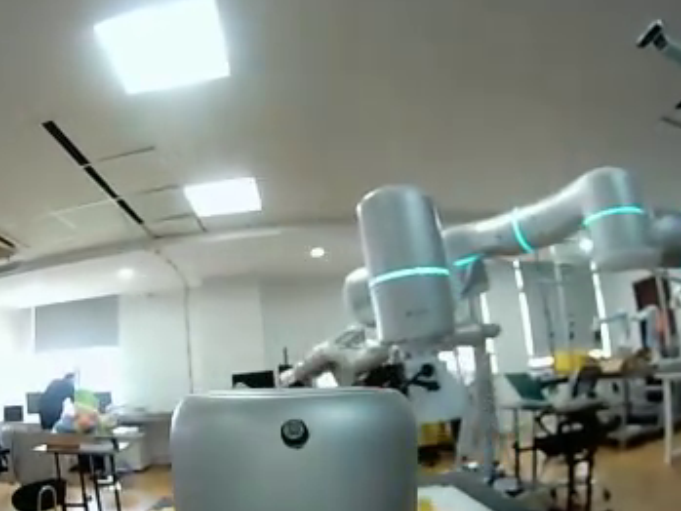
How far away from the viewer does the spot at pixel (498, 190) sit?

The depth is 3.88 m.

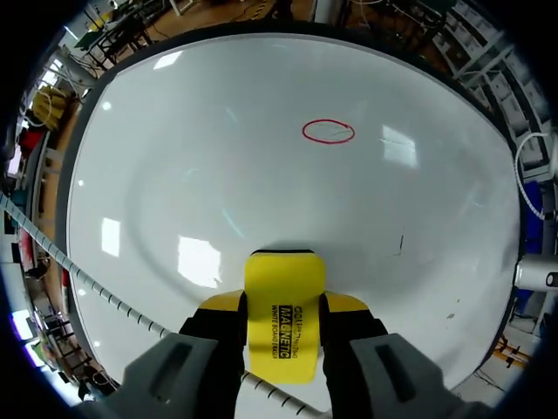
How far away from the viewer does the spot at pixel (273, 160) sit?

The depth is 0.14 m.

